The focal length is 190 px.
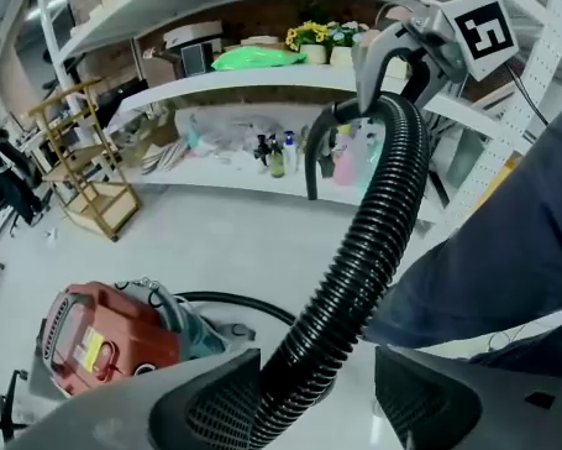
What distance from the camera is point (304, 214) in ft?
2.993

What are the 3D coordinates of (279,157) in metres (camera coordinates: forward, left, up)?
(0.770, 0.009, 0.276)

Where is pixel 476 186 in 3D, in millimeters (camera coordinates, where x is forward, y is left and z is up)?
(477, -708, 184)

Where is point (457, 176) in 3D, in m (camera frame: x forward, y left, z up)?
(0.722, -0.897, 0.302)

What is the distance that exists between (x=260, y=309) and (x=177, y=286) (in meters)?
0.373

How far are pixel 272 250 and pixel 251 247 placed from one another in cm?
9.3

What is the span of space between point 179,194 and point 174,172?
185 mm

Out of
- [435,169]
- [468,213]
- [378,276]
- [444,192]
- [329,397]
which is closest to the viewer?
[378,276]

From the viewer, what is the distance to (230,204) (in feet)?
3.320

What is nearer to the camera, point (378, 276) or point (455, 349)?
point (378, 276)

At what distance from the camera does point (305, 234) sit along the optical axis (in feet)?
2.724

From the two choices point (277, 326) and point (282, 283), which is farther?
point (282, 283)

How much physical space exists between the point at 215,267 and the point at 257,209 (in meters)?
0.357

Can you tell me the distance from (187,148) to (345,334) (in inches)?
50.08

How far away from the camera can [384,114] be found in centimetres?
16.6

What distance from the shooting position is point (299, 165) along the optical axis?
83.1cm

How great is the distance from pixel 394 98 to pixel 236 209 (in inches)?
35.01

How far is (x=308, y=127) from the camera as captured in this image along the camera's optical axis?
3.775 feet

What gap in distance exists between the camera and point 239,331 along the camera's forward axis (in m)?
0.498

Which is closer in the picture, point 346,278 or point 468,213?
point 346,278

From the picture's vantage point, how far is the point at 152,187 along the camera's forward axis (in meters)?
1.243

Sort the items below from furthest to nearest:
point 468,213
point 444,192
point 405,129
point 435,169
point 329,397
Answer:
point 435,169 > point 444,192 > point 468,213 > point 329,397 > point 405,129

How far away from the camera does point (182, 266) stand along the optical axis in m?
0.782
